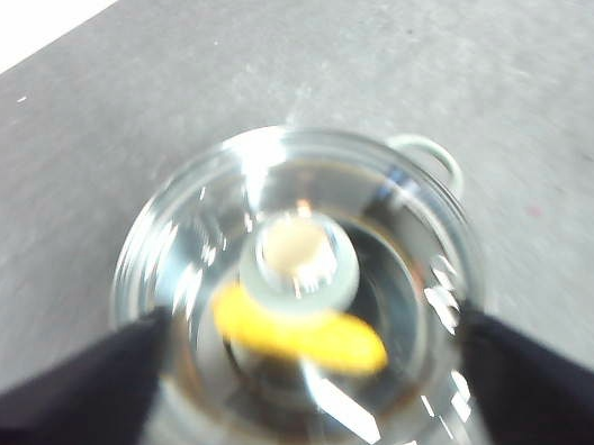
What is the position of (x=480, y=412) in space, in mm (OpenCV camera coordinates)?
(41, 42, 114)

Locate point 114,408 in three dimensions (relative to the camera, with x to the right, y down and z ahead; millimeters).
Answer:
(-35, 35, 99)

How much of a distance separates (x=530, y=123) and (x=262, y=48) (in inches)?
12.16

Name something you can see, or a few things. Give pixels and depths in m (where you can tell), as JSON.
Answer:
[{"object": "seated lid", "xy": [298, 307], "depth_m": 0.294}, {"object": "corn", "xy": [300, 333]}]

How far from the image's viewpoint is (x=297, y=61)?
1.914 ft

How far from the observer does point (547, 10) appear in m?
0.600

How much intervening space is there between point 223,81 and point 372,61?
0.171 metres

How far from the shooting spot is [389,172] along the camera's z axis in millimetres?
370

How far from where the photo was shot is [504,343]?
102 millimetres

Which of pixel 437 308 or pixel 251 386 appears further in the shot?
pixel 251 386

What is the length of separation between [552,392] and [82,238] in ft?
1.604

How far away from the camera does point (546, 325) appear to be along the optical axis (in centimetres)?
45.0

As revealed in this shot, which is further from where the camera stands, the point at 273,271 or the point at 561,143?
the point at 561,143

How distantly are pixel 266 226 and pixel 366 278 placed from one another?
0.136 meters

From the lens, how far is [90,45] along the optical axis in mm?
608

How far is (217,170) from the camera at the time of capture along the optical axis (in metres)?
0.365

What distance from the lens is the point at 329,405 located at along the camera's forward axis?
0.375 metres
